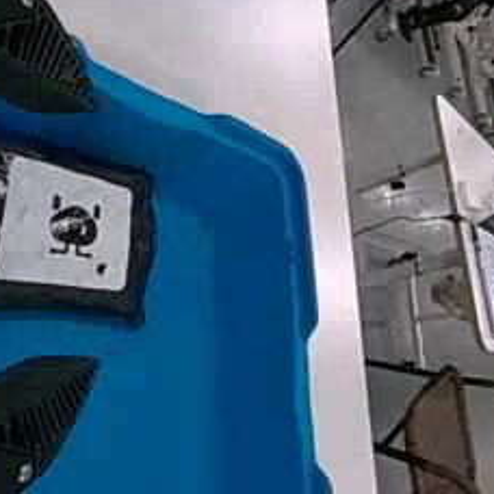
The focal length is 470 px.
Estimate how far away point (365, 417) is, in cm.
44.6
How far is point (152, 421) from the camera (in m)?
0.274
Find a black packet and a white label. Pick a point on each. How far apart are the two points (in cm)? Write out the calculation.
Black packet: at (16, 228), depth ~ 21.0 cm
White label: at (63, 235), depth ~ 22.6 cm
Offset across the image ~ 1.5 cm
Depth offset = 22.6 - 21.0 = 1.6 cm
Total distance = sqrt(offset across the image**2 + depth offset**2) = sqrt(1.5**2 + 1.6**2) = 2.2 cm
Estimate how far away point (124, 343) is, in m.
0.273
